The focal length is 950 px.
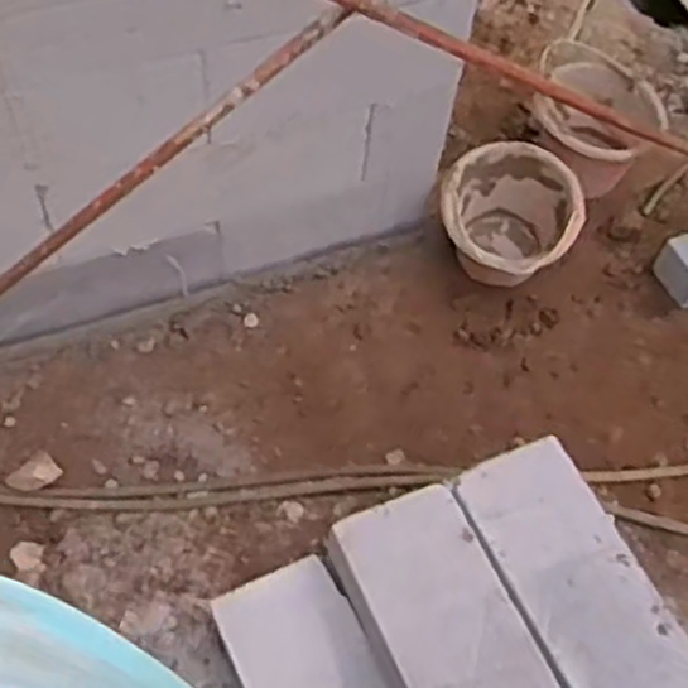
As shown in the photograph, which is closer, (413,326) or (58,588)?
(58,588)

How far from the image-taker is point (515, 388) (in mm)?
1868

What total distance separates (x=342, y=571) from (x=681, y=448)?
75.8 cm

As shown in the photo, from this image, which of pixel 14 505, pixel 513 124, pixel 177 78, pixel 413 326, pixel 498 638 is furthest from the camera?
pixel 513 124

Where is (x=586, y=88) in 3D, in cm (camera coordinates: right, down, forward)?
(55.0, -57.5, 220.3)

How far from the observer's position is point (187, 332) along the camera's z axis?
194.3cm

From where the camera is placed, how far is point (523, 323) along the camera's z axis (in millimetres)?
2001

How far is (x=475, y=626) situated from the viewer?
1.343 m

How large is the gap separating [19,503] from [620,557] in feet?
3.462

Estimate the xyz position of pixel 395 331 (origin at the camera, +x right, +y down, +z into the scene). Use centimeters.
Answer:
(10.7, -2.4, 197.3)

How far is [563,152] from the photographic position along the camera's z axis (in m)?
2.168

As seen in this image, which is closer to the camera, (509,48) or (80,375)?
(80,375)

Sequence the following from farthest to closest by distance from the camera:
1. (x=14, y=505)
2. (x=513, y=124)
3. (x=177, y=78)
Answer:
(x=513, y=124) → (x=14, y=505) → (x=177, y=78)

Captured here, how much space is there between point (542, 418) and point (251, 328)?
0.609 m

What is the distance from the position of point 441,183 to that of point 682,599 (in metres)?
0.930

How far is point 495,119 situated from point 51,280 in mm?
1182

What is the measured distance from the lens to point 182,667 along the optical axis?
154.6cm

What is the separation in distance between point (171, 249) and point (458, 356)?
1.999 feet

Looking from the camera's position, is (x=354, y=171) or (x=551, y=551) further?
(x=354, y=171)

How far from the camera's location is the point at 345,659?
4.541 feet

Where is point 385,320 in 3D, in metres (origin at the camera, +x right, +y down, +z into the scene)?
(0.087, -0.048, 1.993)

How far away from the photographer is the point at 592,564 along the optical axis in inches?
55.64

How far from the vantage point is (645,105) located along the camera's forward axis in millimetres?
2194
